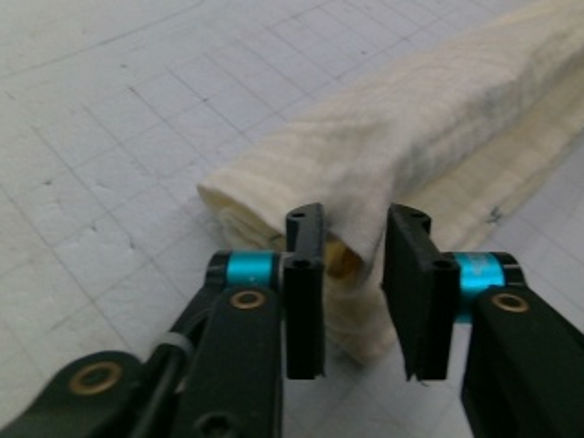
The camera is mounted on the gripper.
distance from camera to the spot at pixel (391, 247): 9.4 cm
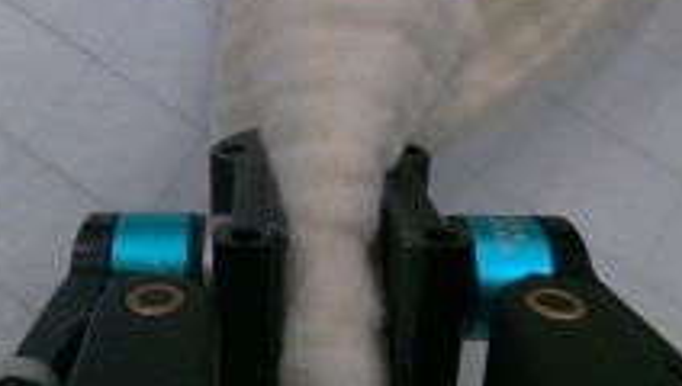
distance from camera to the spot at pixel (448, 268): 7.6 cm
